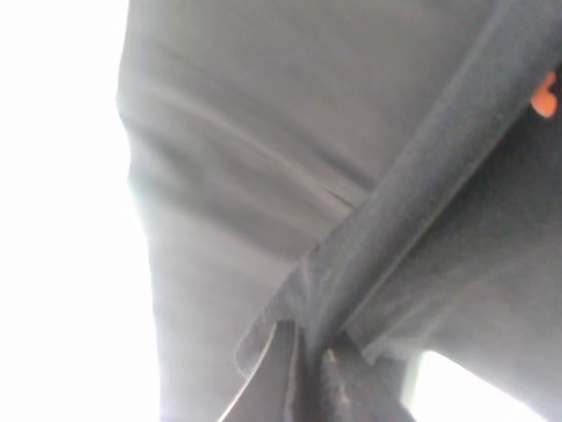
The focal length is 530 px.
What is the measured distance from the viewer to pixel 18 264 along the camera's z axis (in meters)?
0.299

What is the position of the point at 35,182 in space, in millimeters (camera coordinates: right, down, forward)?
(-131, -14, 289)

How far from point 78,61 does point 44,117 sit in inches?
1.47

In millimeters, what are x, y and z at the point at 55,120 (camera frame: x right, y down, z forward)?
(-116, -45, 279)

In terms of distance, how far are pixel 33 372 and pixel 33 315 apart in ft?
0.107

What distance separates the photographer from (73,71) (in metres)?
0.271

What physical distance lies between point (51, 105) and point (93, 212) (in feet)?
0.202

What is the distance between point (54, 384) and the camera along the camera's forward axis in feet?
0.956

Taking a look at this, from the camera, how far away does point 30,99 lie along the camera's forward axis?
0.944 feet

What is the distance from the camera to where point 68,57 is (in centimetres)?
27.2

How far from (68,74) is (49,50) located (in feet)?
0.062

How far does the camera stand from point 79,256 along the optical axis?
27.7 cm

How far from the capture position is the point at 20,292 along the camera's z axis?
29.9 centimetres

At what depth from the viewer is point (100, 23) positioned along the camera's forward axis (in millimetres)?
257
